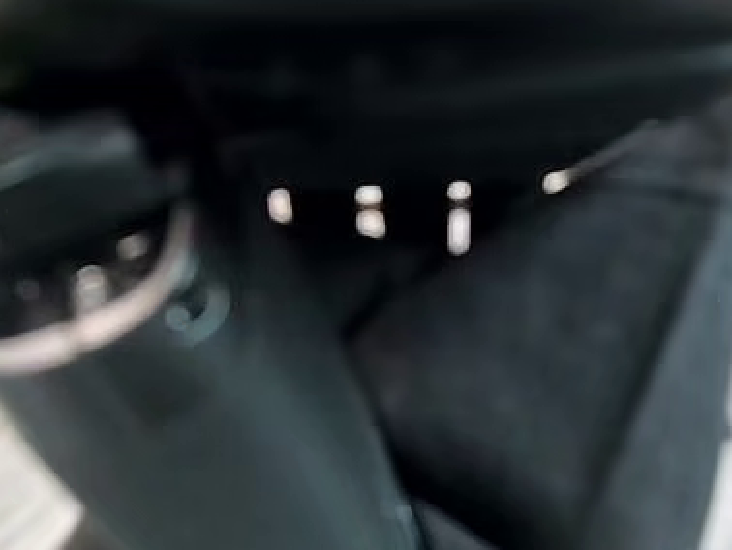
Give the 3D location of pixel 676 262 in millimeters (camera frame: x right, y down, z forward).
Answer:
(41, -2, 75)

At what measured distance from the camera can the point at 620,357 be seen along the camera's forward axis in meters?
0.076

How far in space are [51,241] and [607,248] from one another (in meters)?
0.066

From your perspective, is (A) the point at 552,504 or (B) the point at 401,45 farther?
(A) the point at 552,504

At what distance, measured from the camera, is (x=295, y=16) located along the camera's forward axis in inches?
2.13

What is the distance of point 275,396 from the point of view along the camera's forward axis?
6.2 centimetres

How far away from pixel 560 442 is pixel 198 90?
0.202ft

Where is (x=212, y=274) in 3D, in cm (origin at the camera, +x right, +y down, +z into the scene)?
(-1.5, 0.0, 5.8)

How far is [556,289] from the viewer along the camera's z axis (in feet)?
0.263

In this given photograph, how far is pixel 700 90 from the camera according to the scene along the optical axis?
61mm

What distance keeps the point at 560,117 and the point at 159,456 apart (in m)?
0.056

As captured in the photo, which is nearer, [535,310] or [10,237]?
[10,237]

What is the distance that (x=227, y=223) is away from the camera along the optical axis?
6.2 cm

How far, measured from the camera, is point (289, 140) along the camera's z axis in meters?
0.065

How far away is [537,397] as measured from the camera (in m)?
0.079

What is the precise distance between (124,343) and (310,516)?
0.029 metres

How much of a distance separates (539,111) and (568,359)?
34 mm

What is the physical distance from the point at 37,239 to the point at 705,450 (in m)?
0.085

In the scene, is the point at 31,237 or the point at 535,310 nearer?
the point at 31,237

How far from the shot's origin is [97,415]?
5.8 centimetres

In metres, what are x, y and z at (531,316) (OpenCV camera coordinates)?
(0.023, 0.006, 0.081)
